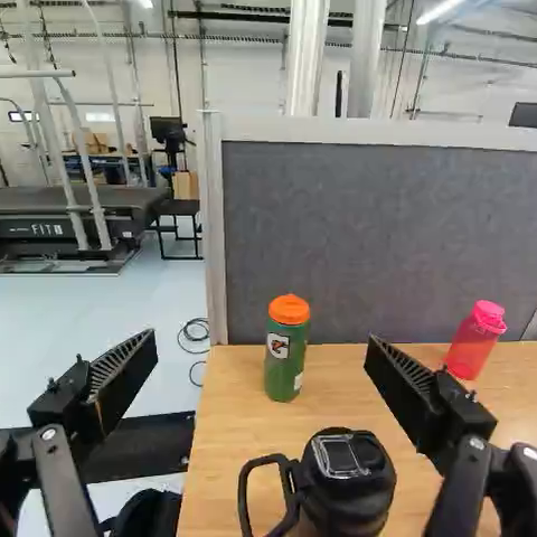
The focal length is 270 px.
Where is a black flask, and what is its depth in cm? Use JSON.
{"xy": [340, 481], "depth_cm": 17.7}
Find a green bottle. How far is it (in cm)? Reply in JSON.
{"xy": [284, 357], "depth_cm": 45.6}
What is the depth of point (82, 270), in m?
2.437
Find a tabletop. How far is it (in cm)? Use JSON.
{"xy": [227, 470], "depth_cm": 40.1}
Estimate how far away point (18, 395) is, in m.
1.276
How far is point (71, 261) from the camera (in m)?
2.597
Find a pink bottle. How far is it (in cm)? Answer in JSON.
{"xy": [478, 339], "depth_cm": 52.7}
